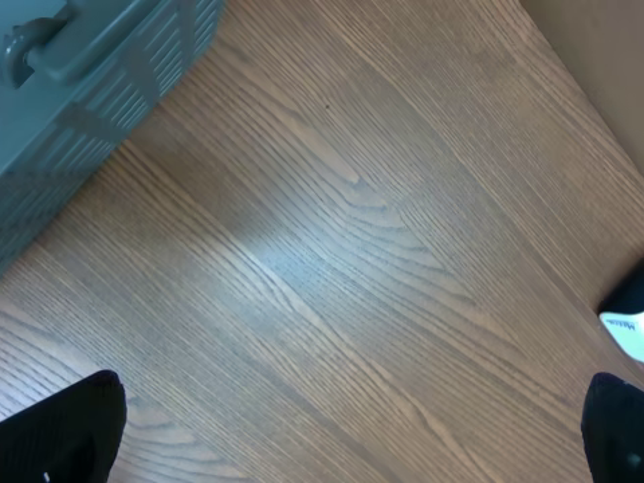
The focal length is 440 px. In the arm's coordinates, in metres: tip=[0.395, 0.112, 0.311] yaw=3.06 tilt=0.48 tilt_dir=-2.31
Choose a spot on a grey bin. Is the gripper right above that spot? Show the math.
Grey bin: at (34, 99)
Spot straight below the gripper: (243, 250)
Gap right in the picture ≈ -0.071 m
Gap up in the picture ≈ 0.069 m
Picture right, in the arm's axes = (cos(yaw), sin(yaw)) = (cos(3.06), sin(3.06)) = (-0.997, 0.082)
Picture up, in the arm's axes = (-sin(yaw), cos(yaw)) = (-0.082, -0.997)
Move = gap right × picture right + gap up × picture up = -0.071 × (-0.997, 0.082) + 0.069 × (-0.082, -0.997) = (0.065, -0.075) m
Goal = tip + move = (0.395, 0.112) + (0.065, -0.075) = (0.460, 0.037) m
Distance to move = √(0.065² + (-0.075)²) = 0.099 m
Lined up (within 0.02 m)? 0.099 ≥ 0.02, so no
